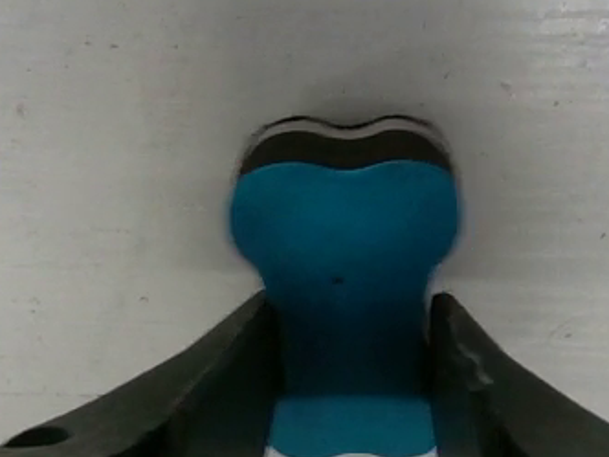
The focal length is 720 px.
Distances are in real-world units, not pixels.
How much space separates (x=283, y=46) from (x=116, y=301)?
77mm

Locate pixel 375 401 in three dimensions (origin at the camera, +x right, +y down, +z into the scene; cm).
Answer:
(1.4, 3.4, 14.0)

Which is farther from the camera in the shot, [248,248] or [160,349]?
[160,349]

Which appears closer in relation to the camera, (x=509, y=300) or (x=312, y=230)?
(x=312, y=230)

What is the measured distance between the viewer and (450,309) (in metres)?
0.129

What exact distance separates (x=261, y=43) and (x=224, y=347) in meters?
0.057

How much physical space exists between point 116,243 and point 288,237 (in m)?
0.058

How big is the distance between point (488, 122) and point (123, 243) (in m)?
0.084

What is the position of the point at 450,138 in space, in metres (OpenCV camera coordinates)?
(0.029, -0.018, 0.140)

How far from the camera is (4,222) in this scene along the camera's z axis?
165 millimetres

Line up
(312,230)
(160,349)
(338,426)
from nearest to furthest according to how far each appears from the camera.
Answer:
(312,230) < (338,426) < (160,349)

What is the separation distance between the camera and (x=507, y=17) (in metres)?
0.124

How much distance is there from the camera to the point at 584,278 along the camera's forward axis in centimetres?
15.5

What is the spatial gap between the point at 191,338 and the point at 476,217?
0.076 meters

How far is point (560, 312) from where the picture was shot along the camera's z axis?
0.531 ft

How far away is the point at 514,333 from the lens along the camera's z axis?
0.167 m

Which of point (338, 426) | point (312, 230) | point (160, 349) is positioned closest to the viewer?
point (312, 230)

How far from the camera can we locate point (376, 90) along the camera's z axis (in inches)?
5.34

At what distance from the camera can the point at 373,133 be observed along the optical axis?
0.127 m

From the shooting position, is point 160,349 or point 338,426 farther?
point 160,349

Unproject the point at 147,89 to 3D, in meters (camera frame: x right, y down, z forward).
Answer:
(-0.030, -0.027, 0.141)

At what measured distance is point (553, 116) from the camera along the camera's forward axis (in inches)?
5.28

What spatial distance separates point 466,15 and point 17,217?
10.5 centimetres
